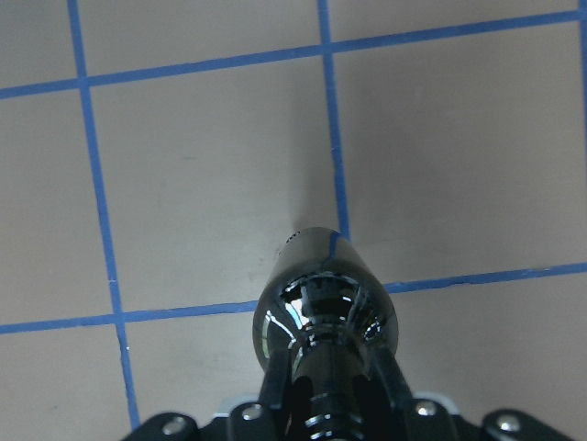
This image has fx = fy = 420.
(1) What is the depth value of the point at (175, 148)?
A. 21.5cm
B. 41.9cm
Solution: B
(2) Depth to the point at (208, 28), please.
A. 40.6cm
B. 57.2cm
Solution: A
(3) What is the depth value of the point at (456, 18)?
A. 19.5cm
B. 39.8cm
C. 81.0cm
D. 165.1cm
Solution: B
(4) What is the depth value of the point at (330, 107)?
A. 178.9cm
B. 19.6cm
C. 85.6cm
D. 41.0cm
Solution: D
(5) So how far away from us is the point at (247, 152) in this picture?
A. 22.1cm
B. 41.7cm
Solution: B
(6) From where this photo was taken, how far away is the point at (47, 243)?
A. 91.4cm
B. 43.3cm
Solution: B
